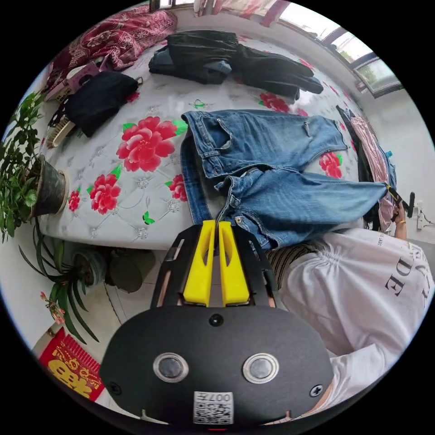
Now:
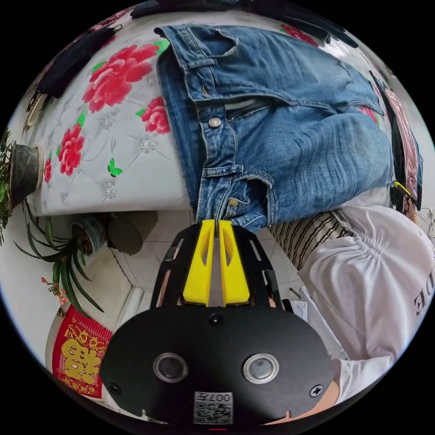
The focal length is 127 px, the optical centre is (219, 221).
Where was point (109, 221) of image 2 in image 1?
[111, 259]
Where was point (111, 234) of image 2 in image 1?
[112, 271]
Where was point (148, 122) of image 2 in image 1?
[174, 191]
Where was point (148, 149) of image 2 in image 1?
[174, 210]
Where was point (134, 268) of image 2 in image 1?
[127, 309]
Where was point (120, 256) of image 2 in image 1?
[114, 295]
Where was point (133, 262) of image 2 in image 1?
[126, 303]
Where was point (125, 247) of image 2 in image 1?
[124, 284]
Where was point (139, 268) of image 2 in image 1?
[132, 310]
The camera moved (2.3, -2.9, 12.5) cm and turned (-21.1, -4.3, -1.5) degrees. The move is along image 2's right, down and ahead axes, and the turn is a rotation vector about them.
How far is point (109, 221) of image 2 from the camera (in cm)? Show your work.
Same point in image 1: (111, 259)
Lens distortion: too large to triangulate
Depth: about 70.0 cm
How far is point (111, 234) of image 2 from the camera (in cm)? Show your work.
Same point in image 1: (112, 271)
Lens distortion: too large to triangulate
Depth: about 68.3 cm
